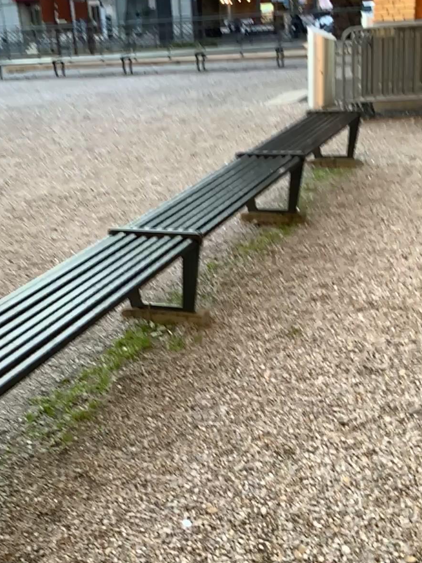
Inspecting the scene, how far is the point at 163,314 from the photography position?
13.7 ft

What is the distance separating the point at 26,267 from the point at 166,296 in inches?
40.1

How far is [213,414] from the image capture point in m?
3.09

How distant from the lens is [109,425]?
307cm

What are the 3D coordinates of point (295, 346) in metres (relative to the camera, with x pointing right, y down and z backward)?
(0.41, 0.32, -3.64)

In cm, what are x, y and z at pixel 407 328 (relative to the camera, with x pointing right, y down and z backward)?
(97, 23, -374)

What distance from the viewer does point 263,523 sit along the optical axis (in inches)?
95.2

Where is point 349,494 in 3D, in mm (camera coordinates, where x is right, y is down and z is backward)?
(470, 719, -2527)

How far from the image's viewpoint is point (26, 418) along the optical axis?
3145 mm

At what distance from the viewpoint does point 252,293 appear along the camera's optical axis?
4373mm

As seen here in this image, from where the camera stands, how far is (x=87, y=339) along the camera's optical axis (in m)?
3.90

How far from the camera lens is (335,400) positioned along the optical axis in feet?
10.3

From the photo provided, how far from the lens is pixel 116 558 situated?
2297 millimetres
